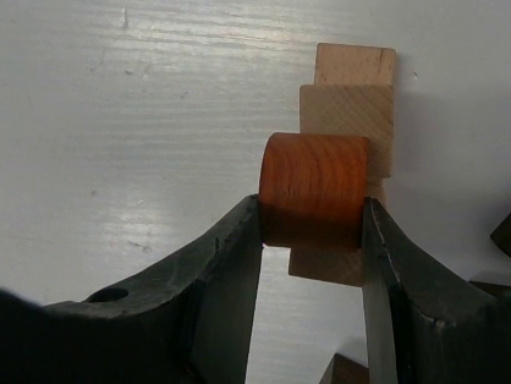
From the viewpoint of this photo, the rounded reddish-brown wooden block seen at [312, 177] is 14.2 cm away.
The width across the rounded reddish-brown wooden block seen at [312, 177] works out to 3.1 cm.
